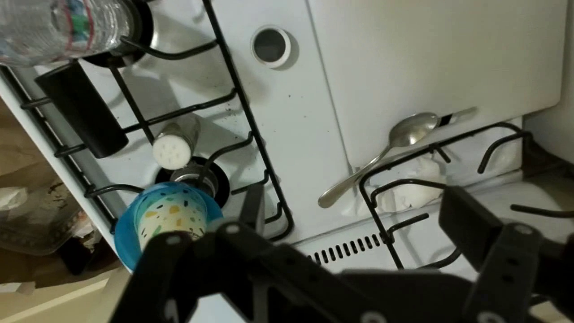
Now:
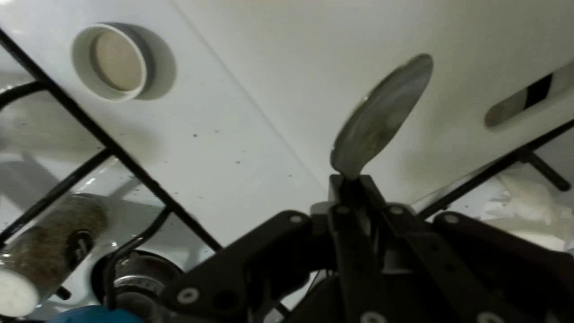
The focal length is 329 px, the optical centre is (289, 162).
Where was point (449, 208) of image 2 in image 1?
[391, 169]
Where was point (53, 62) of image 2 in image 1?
[231, 32]
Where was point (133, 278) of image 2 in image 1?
[197, 177]
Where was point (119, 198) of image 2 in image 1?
[210, 121]
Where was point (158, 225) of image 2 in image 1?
[251, 140]
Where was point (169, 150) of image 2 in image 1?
[271, 99]
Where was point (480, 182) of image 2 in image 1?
[409, 159]
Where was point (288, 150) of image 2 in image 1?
[332, 117]
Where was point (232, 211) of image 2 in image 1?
[288, 144]
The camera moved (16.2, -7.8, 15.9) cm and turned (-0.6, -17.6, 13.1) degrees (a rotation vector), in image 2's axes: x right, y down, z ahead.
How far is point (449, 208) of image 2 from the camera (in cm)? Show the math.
In image 1: (391, 169)
Lens distortion: small
Without the rotation = (391, 169) rotated by (0.6, 17.6, -13.1) degrees = (515, 126)
Shift in y = 126 - 208 = -82 px
Pixels from centre = 126 - 162 = -36 px
Depth = (focal length · move down - pixels from centre · move ahead) / shift = (329 · (-7.8) - (-36) · 15.9) / (-82) = (-2566.2 - (-572.4)) / (-82) = -1993.8 / (-82) = 24.3 cm
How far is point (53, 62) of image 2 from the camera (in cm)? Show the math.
In image 1: (231, 32)
Lens distortion: small
Without the rotation = (231, 32) rotated by (0.6, 17.6, -13.1) degrees = (304, 35)
Shift in x = 304 - 53 = 251 px
Pixels from centre = 304 - 289 = 15 px
Depth = (focal length · move right - pixels from centre · move ahead) / shift = (329 · 16.2 - 15 · 15.9) / 251 = (5329.8 - 238.5) / 251 = 5091.3 / 251 = 20.3 cm
